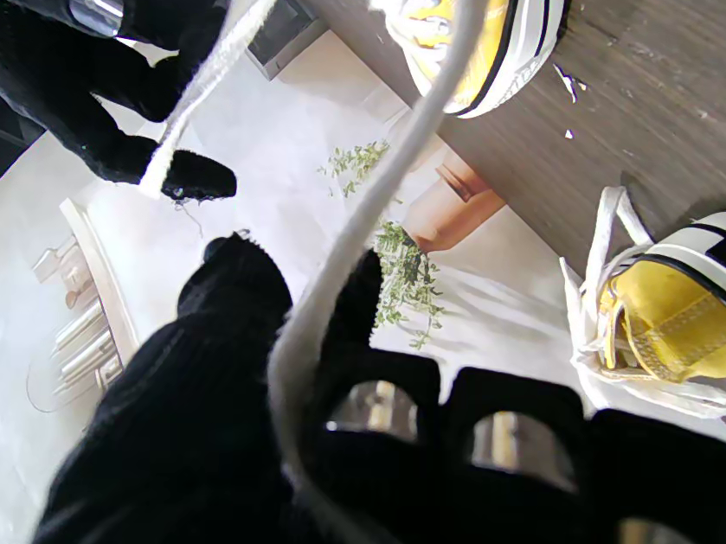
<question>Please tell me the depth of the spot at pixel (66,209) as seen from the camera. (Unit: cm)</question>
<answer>78.5 cm</answer>
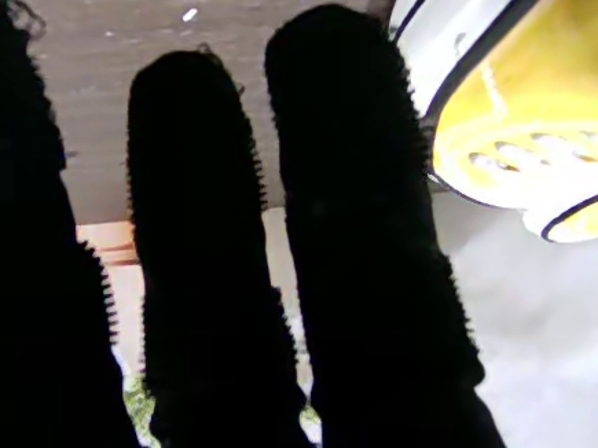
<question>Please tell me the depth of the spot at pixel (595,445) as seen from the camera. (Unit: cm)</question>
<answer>54.2 cm</answer>
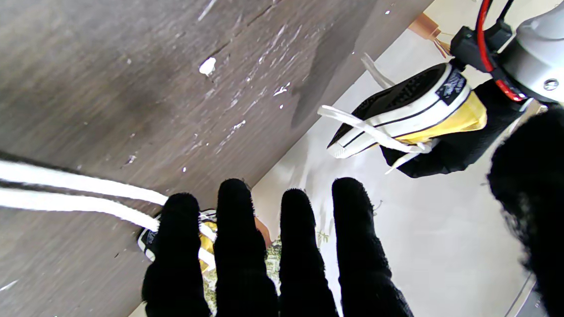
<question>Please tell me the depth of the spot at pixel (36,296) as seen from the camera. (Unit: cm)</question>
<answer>18.4 cm</answer>
